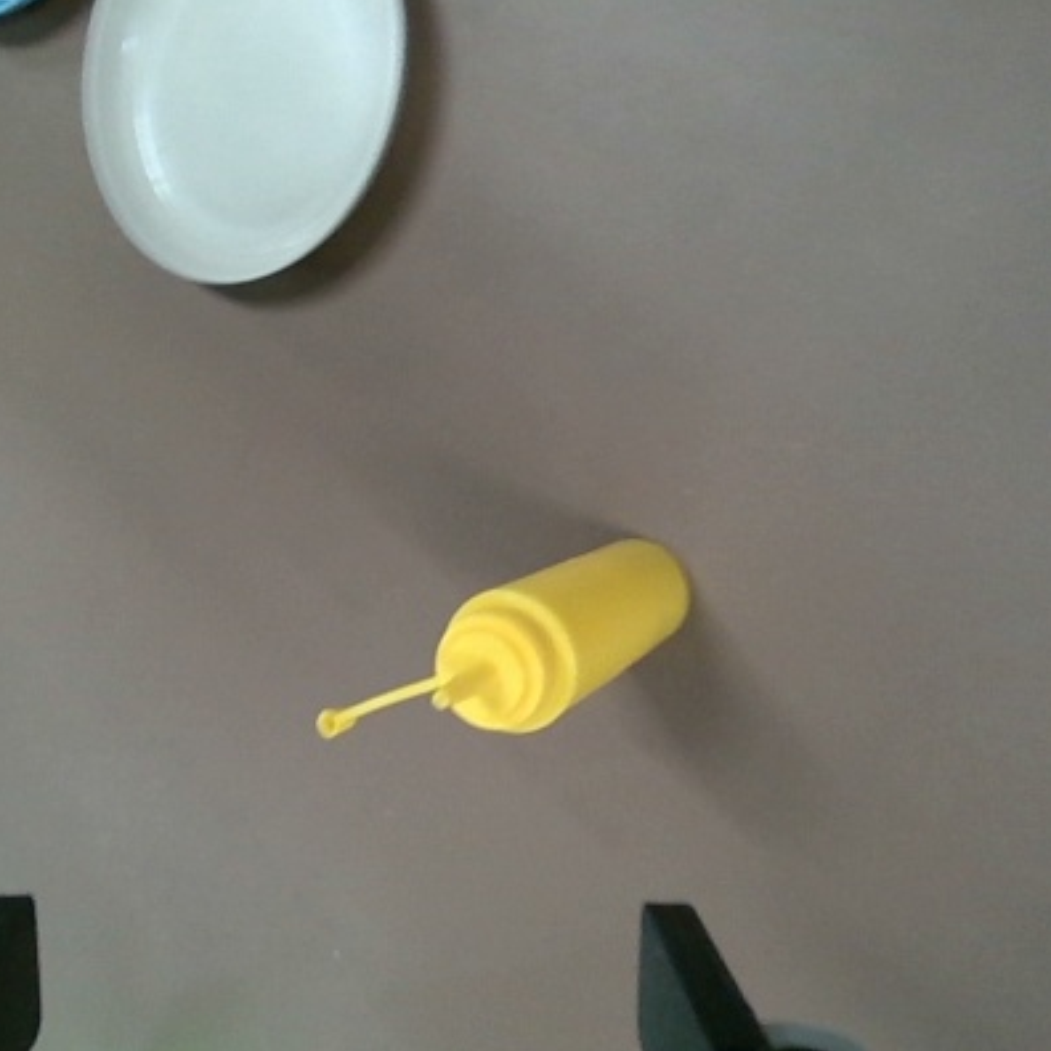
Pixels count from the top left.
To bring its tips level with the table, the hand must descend 299 millimetres.
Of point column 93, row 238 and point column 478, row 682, point column 478, row 682 is higher.
